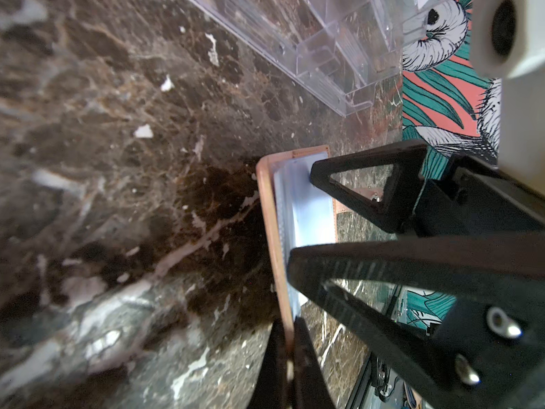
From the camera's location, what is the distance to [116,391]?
0.084m

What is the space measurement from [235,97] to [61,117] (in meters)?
0.071

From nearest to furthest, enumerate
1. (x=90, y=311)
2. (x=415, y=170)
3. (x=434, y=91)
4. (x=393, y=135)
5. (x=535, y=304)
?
1. (x=535, y=304)
2. (x=90, y=311)
3. (x=415, y=170)
4. (x=393, y=135)
5. (x=434, y=91)

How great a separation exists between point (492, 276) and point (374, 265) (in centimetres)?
2.9

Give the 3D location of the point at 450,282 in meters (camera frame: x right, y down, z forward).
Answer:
(0.051, 0.021, 0.063)

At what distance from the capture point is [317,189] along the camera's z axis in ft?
0.596

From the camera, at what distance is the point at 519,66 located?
7.9 cm

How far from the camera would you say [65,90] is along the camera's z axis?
70 mm

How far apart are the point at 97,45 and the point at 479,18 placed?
0.151 metres

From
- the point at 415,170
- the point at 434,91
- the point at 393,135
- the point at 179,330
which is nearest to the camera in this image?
the point at 179,330

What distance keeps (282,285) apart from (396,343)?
0.150 ft

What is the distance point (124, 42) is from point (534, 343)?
0.485ft

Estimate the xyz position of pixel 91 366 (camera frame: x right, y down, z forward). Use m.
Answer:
(-0.056, 0.047, 0.078)

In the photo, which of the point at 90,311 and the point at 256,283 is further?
the point at 256,283

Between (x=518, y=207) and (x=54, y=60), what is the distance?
0.503 feet

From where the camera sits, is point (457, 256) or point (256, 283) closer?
point (457, 256)

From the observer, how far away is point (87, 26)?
0.238ft

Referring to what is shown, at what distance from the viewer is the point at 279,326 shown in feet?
0.286

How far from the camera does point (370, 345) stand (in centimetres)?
8.6

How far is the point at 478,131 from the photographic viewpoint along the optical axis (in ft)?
1.754

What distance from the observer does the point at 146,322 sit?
90mm

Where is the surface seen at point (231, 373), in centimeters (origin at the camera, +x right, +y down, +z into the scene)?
(-2.0, 8.1, 12.4)

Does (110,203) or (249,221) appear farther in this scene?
(249,221)
